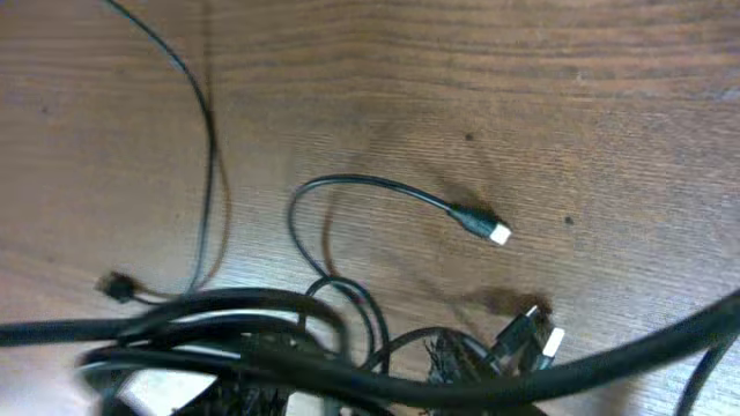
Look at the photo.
Q: Give me the range from the camera to the white-tipped connector at [496, 235]. (in millimeters)
A: It's 162 millimetres away.
Q: camera to point [686, 81] distance pls
(in millimeters)
A: Roughly 128 millimetres from the viewpoint.
Q: If I drew a straight line from point [686, 81] to the white-tipped connector at [496, 235], how long would it be, in millimeters?
A: That's roughly 84 millimetres.
Q: Depth of point [505, 255] from the viewer, in millimeters?
A: Its depth is about 163 millimetres.
Q: Can you tell how far point [279, 82] is from the camera, in millimeters?
A: Estimated at 195 millimetres.
Q: distance from camera to point [571, 110], in millimeters?
A: Around 144 millimetres.
